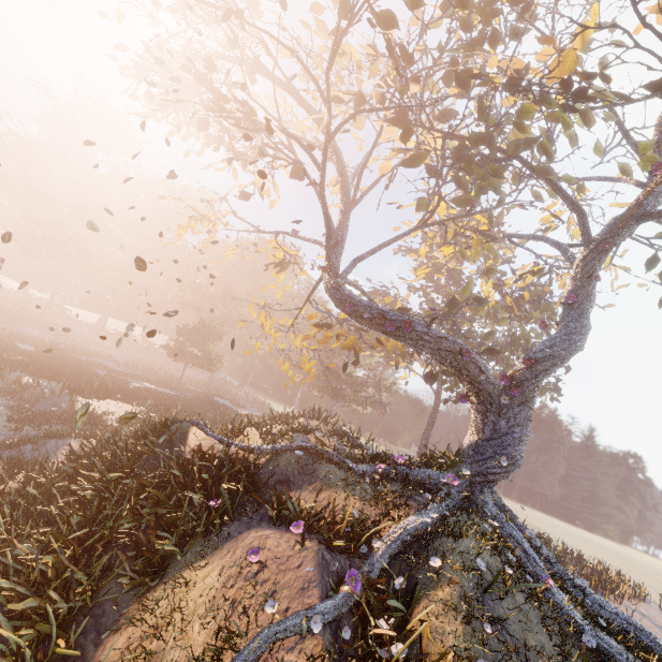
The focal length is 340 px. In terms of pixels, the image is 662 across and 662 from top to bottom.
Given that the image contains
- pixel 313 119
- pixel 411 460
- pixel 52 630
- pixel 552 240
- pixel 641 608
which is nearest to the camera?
pixel 52 630

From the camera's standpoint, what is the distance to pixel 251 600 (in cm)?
657

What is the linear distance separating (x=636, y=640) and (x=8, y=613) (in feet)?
46.8

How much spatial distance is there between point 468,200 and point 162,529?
14.9 m

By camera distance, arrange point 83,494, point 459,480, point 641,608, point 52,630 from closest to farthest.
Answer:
point 52,630, point 83,494, point 459,480, point 641,608

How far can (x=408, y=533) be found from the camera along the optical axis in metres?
8.46

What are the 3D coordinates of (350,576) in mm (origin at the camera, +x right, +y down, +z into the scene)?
(371, 4784, 6721)

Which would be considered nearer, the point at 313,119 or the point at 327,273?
the point at 327,273

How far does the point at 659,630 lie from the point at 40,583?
94.4 ft

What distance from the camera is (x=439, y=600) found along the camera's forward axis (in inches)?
274

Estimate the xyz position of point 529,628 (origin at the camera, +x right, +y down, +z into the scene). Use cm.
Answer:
(417, 626, 733)

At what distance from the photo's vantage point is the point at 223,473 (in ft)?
31.8

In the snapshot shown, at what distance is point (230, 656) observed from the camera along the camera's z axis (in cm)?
550

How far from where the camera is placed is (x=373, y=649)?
617 centimetres

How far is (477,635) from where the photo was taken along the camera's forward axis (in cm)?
679

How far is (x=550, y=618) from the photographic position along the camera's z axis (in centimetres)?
746

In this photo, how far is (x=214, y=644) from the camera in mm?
5752

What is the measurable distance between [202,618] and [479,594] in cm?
571

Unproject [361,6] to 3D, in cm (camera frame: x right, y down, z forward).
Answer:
(74, -801, 845)

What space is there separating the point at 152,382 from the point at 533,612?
133 ft

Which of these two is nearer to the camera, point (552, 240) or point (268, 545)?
point (268, 545)

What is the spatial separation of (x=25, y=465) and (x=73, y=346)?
114 ft

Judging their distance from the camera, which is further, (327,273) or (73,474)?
(327,273)
